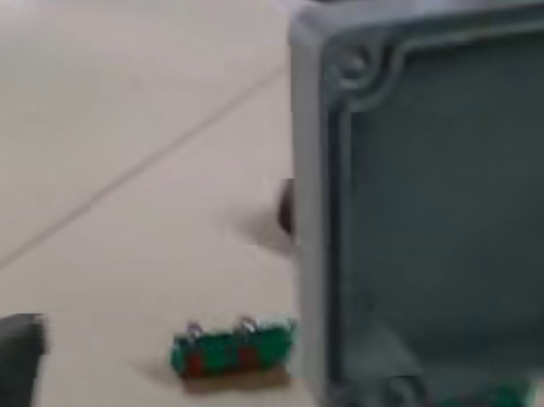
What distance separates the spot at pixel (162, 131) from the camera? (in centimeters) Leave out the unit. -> 46.3
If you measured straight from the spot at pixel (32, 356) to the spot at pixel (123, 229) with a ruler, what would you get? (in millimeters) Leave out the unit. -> 289
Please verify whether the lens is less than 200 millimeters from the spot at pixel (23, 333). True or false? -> true
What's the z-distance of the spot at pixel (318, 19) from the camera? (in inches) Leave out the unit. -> 5.2
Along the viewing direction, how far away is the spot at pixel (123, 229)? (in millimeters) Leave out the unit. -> 380
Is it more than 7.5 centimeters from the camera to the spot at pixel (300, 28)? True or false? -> true
